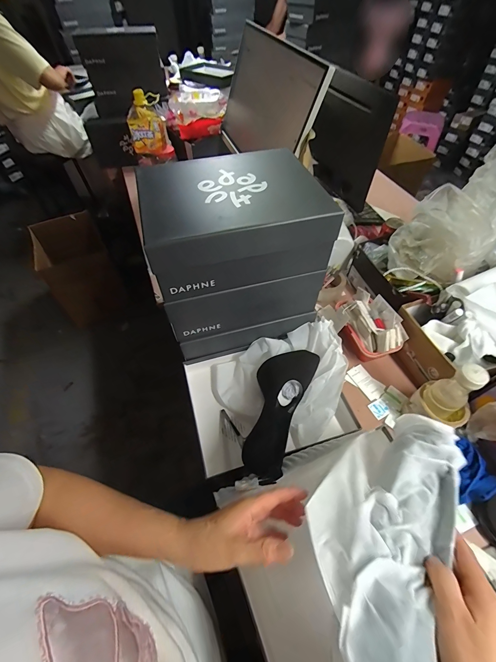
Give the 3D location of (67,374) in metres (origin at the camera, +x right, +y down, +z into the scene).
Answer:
(-0.883, 0.211, 1.407)

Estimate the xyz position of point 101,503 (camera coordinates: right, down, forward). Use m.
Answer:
(-0.167, 0.196, 0.329)

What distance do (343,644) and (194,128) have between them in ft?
4.581

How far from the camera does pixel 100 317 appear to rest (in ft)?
5.225

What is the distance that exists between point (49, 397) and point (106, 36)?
1461mm

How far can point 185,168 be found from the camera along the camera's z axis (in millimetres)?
508

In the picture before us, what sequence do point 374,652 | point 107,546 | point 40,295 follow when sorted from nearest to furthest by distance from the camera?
point 374,652 → point 107,546 → point 40,295

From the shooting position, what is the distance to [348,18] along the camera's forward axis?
1282mm

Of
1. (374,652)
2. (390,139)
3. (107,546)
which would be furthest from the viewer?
(390,139)

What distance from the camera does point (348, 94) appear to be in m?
0.701

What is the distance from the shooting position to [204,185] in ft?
1.577

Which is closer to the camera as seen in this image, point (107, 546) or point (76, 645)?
point (76, 645)

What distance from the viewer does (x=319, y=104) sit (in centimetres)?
68.8

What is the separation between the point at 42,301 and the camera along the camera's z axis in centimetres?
163.1

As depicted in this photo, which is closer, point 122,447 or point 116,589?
point 116,589

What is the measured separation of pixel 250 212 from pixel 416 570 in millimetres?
471

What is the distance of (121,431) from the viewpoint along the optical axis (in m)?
1.268

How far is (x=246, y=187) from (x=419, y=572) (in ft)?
1.793

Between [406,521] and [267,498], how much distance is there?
14.8 centimetres

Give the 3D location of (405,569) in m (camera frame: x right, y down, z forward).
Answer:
(0.155, 0.234, 0.282)

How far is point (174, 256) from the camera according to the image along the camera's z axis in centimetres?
41.6

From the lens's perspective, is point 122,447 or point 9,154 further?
point 9,154

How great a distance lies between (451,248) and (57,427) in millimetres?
1518
